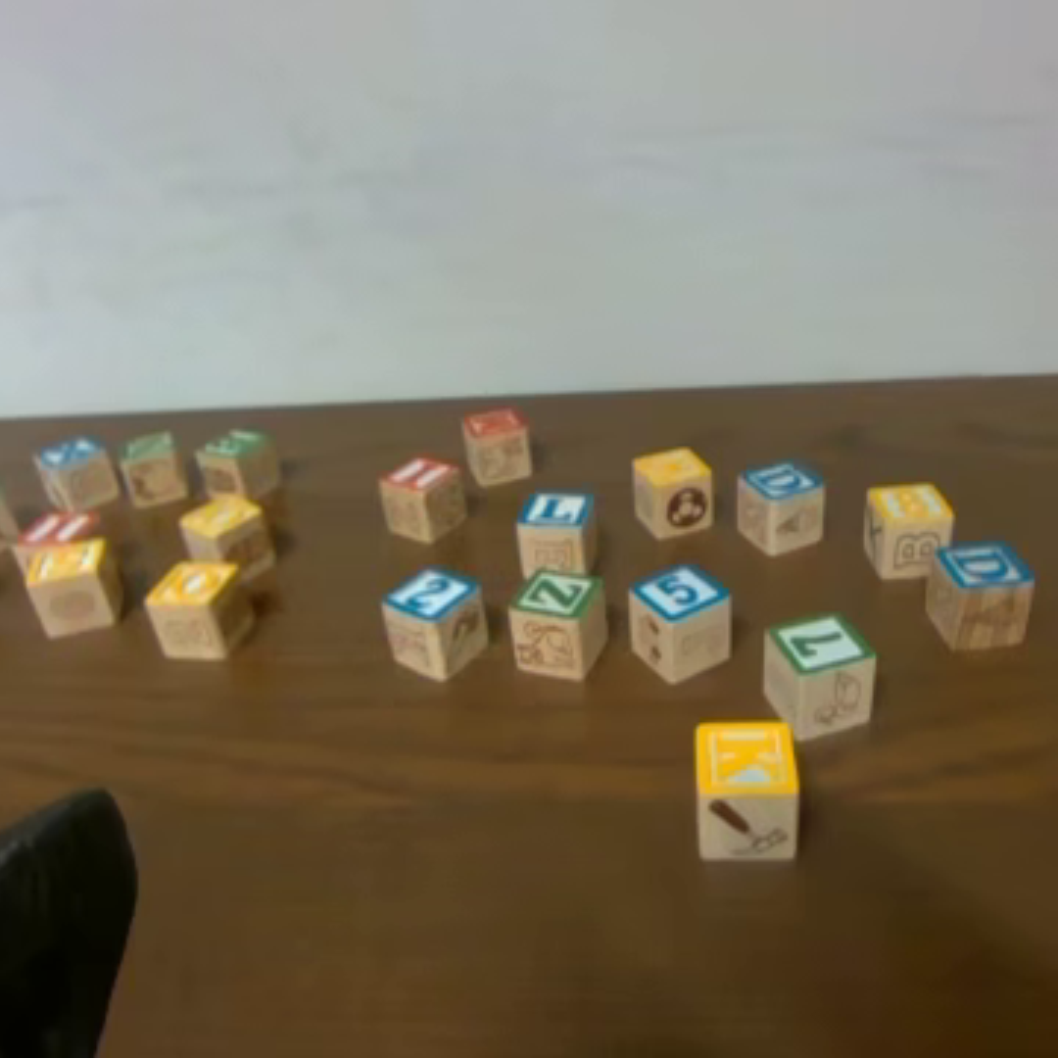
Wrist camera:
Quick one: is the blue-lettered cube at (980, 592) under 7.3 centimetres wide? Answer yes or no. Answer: Yes
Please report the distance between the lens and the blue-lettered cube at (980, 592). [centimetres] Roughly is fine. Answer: Roughly 36 centimetres
